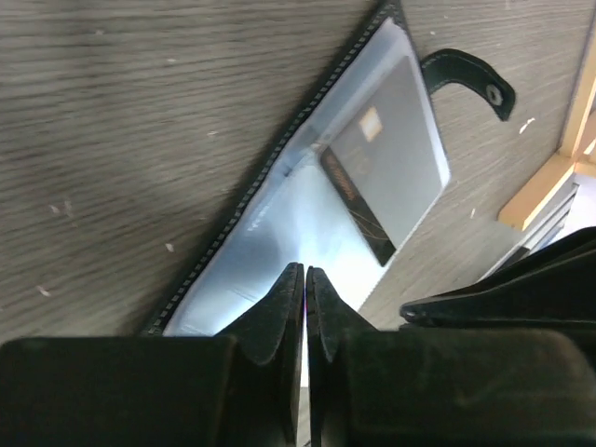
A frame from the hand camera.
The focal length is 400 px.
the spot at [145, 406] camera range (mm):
31
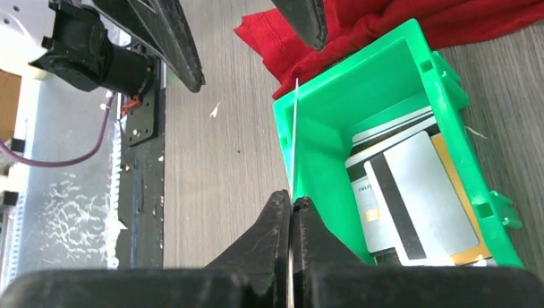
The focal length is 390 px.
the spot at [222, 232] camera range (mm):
422
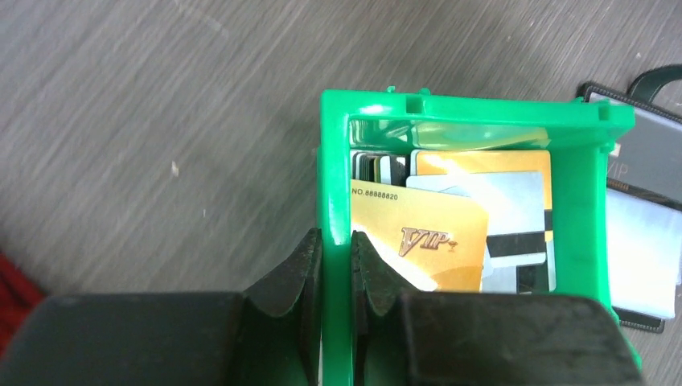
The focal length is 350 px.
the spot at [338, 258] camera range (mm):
125
